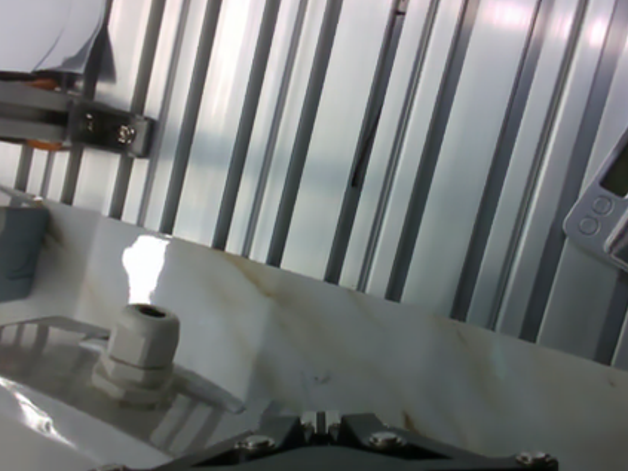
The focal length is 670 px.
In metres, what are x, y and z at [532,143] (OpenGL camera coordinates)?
(0.122, 0.052, -0.373)

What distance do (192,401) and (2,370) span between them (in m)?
0.074

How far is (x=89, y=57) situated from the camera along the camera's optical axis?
465 millimetres

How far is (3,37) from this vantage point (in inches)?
18.99

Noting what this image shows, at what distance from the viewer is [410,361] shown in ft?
1.307

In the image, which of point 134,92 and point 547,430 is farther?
point 134,92

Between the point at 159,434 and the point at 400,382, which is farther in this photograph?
the point at 400,382

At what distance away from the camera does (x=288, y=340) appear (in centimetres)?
42.3

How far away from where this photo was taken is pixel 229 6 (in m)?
0.432

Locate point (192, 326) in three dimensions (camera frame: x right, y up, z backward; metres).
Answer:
(-0.080, -0.060, -0.445)

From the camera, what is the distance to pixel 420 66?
39.3 cm

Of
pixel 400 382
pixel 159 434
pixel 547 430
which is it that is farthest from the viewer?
pixel 400 382

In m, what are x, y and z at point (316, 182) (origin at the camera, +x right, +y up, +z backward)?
(0.002, 0.033, -0.416)

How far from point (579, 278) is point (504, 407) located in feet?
0.279

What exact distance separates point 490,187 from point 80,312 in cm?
29.0

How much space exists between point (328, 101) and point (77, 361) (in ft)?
0.696

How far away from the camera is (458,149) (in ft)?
1.268

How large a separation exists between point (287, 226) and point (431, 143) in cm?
10.4

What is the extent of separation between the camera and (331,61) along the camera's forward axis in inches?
16.14

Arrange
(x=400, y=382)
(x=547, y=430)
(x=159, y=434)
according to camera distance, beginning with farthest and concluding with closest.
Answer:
(x=400, y=382) → (x=547, y=430) → (x=159, y=434)

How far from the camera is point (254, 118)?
0.432 metres

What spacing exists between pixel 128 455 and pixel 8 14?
367 mm

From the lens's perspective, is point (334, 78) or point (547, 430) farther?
point (334, 78)
